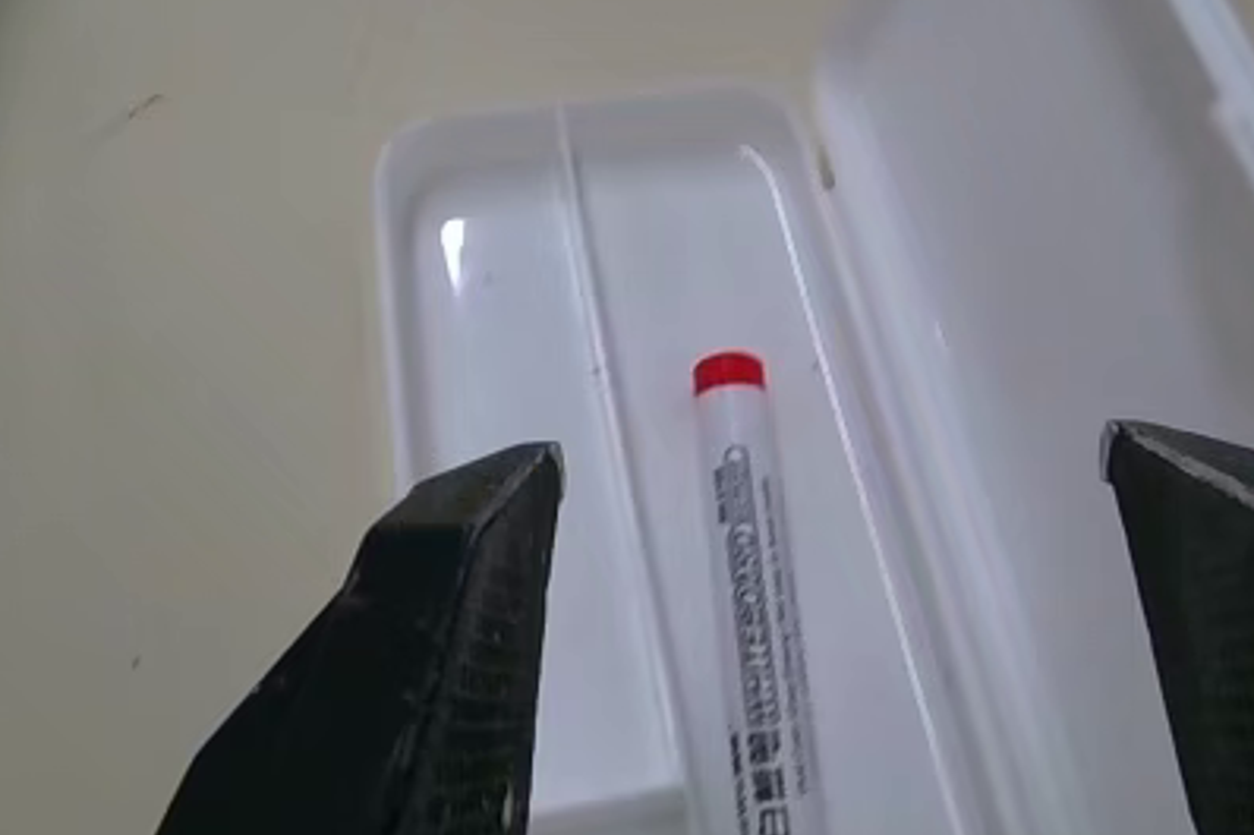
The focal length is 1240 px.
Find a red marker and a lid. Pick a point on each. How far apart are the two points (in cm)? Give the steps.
Red marker: pixel (773, 748), depth: about 19.9 cm
Lid: pixel (1088, 218), depth: about 18.0 cm
Gap in the image plane: about 9.5 cm
Depth gap = 19.9 - 18.0 = 1.9 cm
Total distance = sqrt(gap in the image plane^2 + depth gap^2) = sqrt(9.5^2 + 1.9^2) = 9.7 cm
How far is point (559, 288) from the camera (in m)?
0.248
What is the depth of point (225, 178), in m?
0.261
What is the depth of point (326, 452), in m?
0.233
